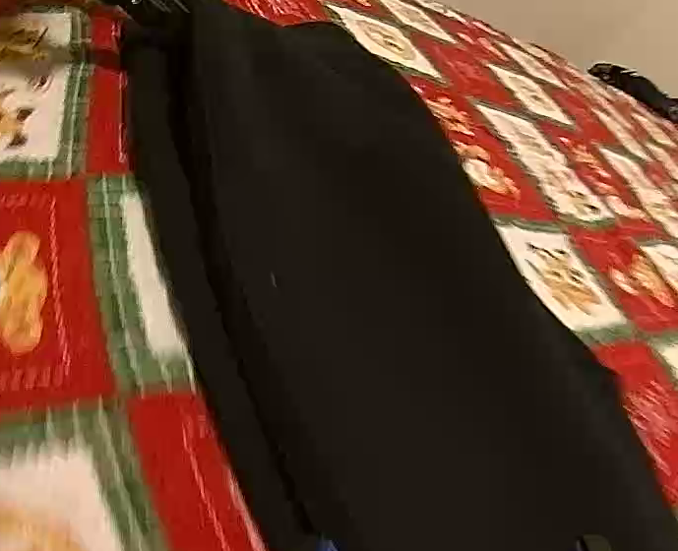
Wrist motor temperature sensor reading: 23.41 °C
### What's farther from the viewpoint: the spot at column 604, row 46 or the spot at column 511, row 179?
spot at column 604, row 46

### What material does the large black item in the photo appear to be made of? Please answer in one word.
Fabric

### Guess how far the spot at column 378, row 375 is from the lens. Give it in millimetres.
178

### In this image, which is closer: the pants at column 401, row 325 or the spot at column 200, row 374?
spot at column 200, row 374

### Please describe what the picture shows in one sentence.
The picture shows a dark garment, apparently folded, spread across a red, white and green patterned cloth decorated with gingerbread-like figures.

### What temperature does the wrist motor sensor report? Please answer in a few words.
23.41 °C

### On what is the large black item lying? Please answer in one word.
Blanket

